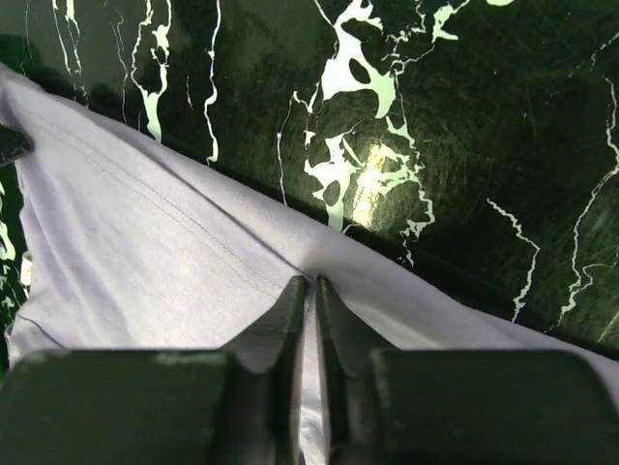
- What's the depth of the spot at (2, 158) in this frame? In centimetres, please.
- It's roughly 19.7 cm from the lens.
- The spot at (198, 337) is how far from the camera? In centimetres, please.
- 19.4 cm, roughly.
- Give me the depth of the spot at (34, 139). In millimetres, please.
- Roughly 208 mm.
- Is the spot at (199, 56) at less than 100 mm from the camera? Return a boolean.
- False
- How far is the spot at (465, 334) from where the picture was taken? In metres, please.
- Approximately 0.127 m.
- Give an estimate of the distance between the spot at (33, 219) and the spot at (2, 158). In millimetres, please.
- About 54 mm, straight-line.
